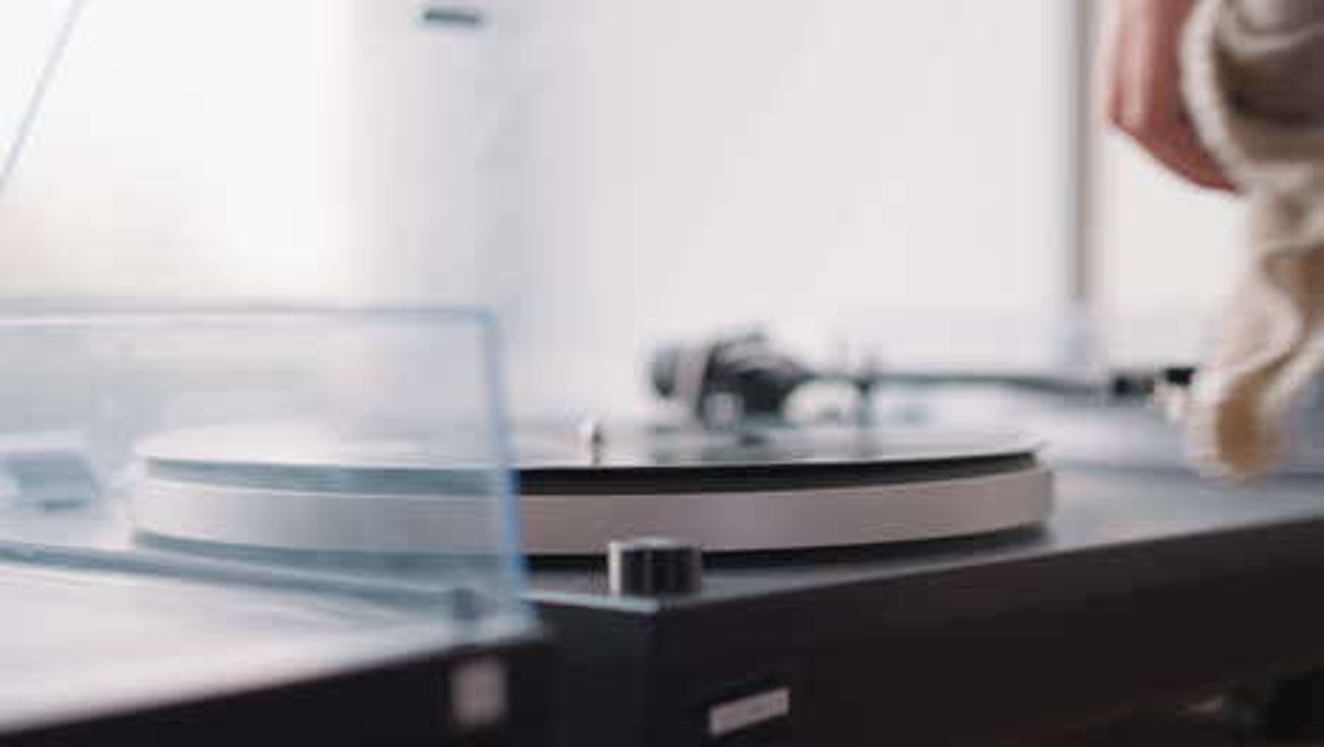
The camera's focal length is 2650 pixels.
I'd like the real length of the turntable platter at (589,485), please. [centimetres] 30.5
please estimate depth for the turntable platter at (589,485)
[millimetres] 880
